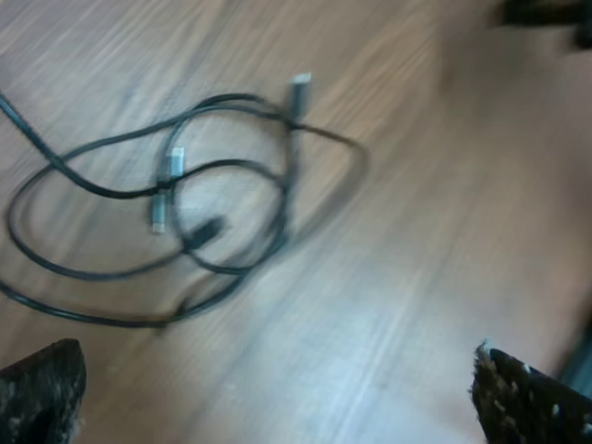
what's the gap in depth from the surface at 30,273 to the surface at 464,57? 4.7 inches
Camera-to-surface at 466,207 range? 15.5 inches
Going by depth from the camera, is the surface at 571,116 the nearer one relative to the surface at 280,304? no
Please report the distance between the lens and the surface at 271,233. 13.0 inches
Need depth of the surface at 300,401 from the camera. 13.3 inches
